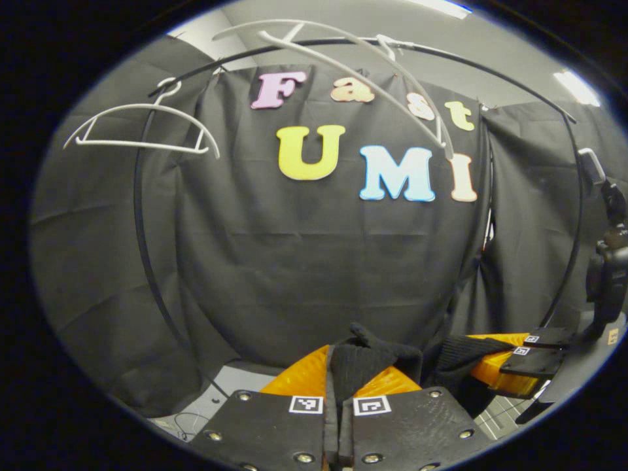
Input: How far is the surface at <298, 220> located from the surface at <514, 208>?
Output: Going straight from the surface at <298, 220> to the surface at <514, 208> covers 87.4 cm.
Input: Depth reading at the surface at <288, 261>?
Output: The surface at <288, 261> sits 66.1 cm from the camera.
Input: The surface at <288, 261> to the surface at <316, 200>, how far?
Output: The distance from the surface at <288, 261> to the surface at <316, 200> is 23.7 cm.
Input: How far from the camera would you say the surface at <316, 200> is?
Output: The z-distance from the camera to the surface at <316, 200> is 64.9 cm.
Input: depth from camera for the surface at <358, 132>
Output: The surface at <358, 132> lies at roughly 63.9 cm from the camera.
Input: Depth estimate for the surface at <445, 220>, please.
Output: Seen from the camera, the surface at <445, 220> lies at a depth of 63.3 cm.
Input: Could you estimate how far the surface at <514, 208> is from the camera?
Output: The surface at <514, 208> has a depth from the camera of 55.7 cm.
